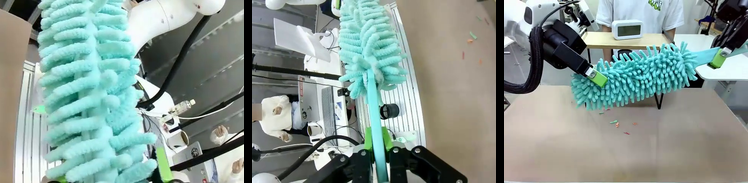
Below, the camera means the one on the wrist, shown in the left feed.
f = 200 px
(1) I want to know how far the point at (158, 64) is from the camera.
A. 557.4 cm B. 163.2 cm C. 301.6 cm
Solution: C
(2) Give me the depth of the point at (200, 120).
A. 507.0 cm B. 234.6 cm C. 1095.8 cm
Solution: B
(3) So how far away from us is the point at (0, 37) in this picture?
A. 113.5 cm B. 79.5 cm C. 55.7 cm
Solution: C
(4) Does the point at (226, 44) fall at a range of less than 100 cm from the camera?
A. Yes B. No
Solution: B
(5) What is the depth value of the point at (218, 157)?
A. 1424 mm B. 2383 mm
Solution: A
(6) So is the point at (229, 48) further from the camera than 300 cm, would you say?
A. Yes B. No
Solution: B
